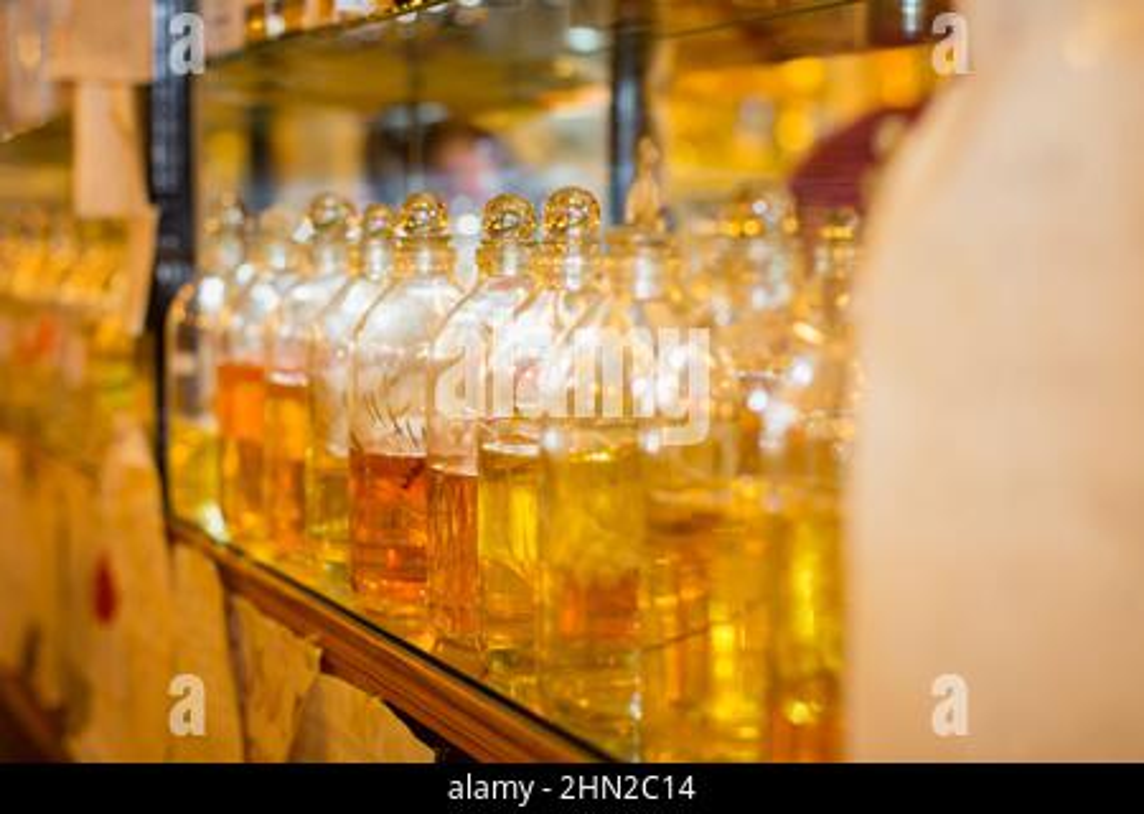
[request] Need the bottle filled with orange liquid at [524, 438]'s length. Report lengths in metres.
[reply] Roughly 0.23 m.
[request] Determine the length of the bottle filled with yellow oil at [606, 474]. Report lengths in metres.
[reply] Roughly 0.26 m.
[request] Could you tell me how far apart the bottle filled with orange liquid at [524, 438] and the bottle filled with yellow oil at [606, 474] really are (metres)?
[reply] Roughly 0.07 m.
